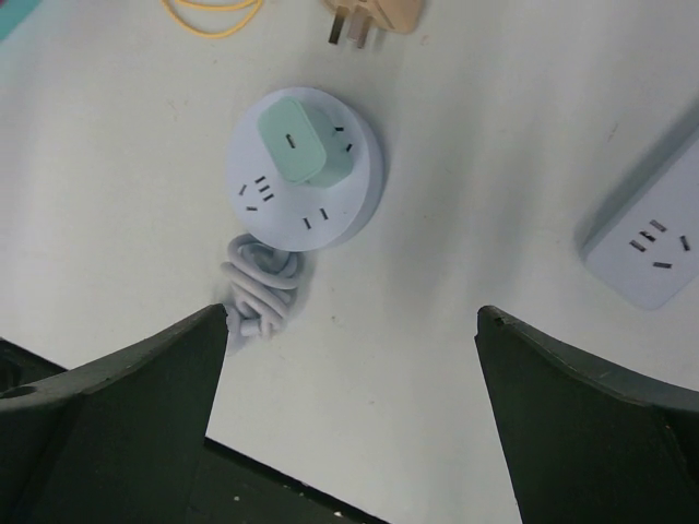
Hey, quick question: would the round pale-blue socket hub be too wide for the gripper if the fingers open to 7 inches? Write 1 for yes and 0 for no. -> 0
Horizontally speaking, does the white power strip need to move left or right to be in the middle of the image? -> Left
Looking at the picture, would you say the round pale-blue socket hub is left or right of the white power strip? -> Left
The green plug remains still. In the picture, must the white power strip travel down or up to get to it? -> Up
